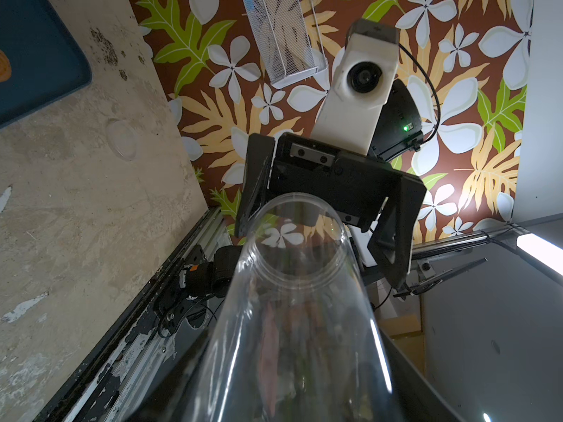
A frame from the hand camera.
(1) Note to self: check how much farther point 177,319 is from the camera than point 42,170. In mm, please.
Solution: 169
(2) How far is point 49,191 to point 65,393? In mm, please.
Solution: 218
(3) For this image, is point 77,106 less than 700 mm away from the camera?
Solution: yep
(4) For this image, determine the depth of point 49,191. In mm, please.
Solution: 300
